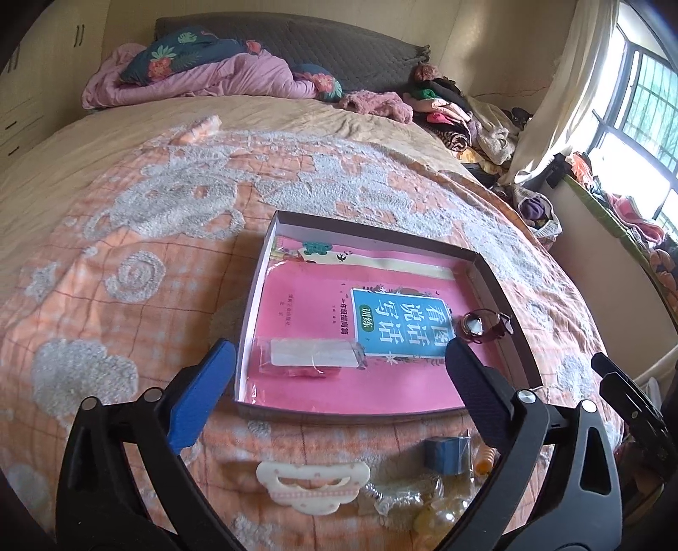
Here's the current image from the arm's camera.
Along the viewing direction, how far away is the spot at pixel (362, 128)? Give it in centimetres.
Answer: Somewhere near 90.3 centimetres.
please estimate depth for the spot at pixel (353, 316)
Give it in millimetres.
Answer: Around 258 millimetres.
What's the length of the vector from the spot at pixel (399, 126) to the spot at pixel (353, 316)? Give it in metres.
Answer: About 1.185 metres, straight-line.
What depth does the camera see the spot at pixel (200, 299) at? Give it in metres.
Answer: The depth is 0.228 metres.
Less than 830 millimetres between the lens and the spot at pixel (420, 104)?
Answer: Nope
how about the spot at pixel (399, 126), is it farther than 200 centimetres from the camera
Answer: Nope
